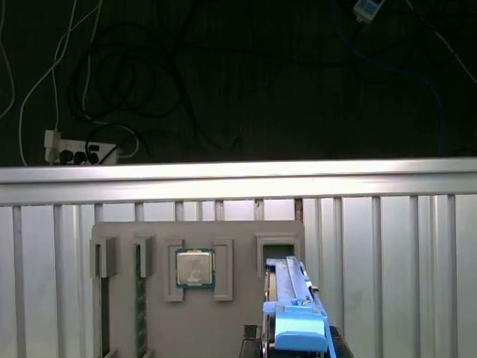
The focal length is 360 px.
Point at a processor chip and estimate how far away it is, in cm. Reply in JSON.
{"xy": [194, 269], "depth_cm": 34.2}
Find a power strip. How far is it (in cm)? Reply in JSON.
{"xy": [79, 149], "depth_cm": 116.0}
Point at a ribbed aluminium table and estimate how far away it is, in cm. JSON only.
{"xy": [439, 278], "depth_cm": 37.6}
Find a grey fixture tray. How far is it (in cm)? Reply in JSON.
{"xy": [192, 341], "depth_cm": 35.2}
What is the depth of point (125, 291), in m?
0.349
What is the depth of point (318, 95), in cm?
120.3
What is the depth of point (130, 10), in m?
1.169
